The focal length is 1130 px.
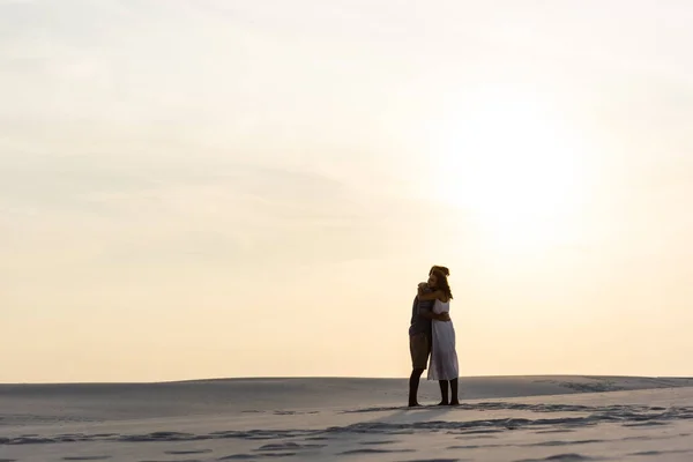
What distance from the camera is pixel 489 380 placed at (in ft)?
91.2

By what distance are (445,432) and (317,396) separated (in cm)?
1491

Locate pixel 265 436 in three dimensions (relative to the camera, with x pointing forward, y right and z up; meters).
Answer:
(9.80, -0.71, -1.78)

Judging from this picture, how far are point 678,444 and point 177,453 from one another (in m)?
3.62

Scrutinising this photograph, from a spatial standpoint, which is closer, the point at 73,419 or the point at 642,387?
the point at 73,419

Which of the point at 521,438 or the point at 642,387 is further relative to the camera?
the point at 642,387

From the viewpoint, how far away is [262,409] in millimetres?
20969

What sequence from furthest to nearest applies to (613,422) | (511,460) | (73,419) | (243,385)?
(243,385), (73,419), (613,422), (511,460)

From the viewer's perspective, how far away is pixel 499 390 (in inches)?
1021

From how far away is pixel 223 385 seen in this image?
2552cm

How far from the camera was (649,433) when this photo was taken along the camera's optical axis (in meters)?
8.47

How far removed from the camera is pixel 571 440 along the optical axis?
26.5ft

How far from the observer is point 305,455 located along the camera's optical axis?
7848mm

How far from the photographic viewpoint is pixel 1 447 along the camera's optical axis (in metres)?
9.65

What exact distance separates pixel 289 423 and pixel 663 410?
152 inches

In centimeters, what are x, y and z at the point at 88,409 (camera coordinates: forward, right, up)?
(2000, -459, -317)

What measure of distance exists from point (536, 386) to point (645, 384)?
282cm

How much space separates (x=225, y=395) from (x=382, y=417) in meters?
12.0

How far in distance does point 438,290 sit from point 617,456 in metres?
8.98

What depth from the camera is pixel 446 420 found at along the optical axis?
11.1 meters

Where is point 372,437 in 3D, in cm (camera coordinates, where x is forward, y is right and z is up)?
(935, 22, -171)

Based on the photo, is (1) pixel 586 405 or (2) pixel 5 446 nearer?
(2) pixel 5 446

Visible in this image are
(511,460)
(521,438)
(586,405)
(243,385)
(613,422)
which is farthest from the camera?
(243,385)
